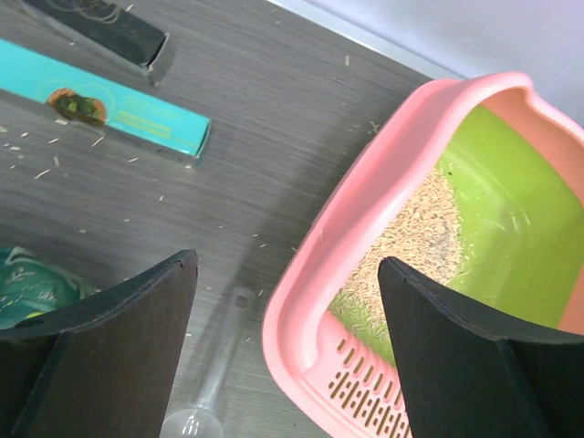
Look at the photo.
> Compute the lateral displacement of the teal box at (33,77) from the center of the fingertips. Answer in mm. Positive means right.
-217
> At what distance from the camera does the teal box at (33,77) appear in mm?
298
